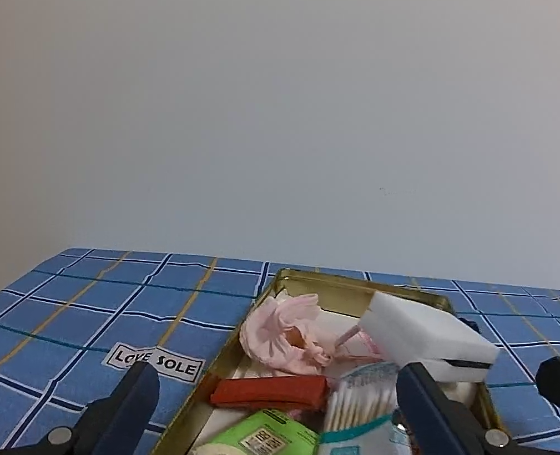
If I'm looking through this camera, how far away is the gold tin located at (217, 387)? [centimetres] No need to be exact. 21 centimetres
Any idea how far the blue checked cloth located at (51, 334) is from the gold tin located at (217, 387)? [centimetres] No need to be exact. 22 centimetres
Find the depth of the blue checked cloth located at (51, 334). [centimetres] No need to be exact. 29 centimetres
